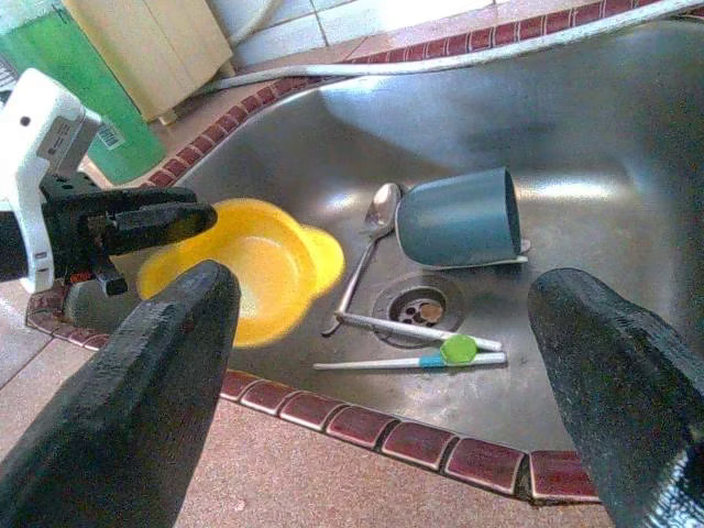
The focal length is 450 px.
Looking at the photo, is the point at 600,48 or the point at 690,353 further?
the point at 600,48

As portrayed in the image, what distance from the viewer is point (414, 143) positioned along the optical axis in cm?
44.2

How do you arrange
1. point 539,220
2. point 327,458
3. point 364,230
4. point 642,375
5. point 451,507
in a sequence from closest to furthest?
point 642,375 → point 451,507 → point 327,458 → point 539,220 → point 364,230

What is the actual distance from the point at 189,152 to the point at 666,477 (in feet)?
1.41

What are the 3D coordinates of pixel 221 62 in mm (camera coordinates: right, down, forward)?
(-153, -228, 516)

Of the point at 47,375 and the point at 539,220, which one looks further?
the point at 539,220

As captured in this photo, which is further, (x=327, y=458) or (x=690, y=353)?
(x=327, y=458)

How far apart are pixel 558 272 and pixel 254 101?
1.417 ft

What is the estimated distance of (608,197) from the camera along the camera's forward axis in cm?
36.7

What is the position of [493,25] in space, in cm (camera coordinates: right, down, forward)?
(11.5, -18.9, 36.1)

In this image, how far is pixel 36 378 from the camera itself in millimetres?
228

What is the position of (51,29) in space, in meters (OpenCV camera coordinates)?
(-0.228, -0.173, 0.337)

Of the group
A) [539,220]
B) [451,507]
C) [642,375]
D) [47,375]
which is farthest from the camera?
[539,220]

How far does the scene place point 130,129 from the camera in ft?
1.28

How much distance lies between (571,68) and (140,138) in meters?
0.36

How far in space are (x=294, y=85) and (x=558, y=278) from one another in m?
0.42

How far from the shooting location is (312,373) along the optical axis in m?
0.38

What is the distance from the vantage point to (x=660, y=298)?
0.954ft

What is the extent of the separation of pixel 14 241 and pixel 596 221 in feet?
1.29

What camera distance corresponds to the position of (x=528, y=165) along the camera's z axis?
1.319ft

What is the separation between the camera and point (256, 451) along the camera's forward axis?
5.87 inches

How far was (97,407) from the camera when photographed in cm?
5.7

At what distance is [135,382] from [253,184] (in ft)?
1.38
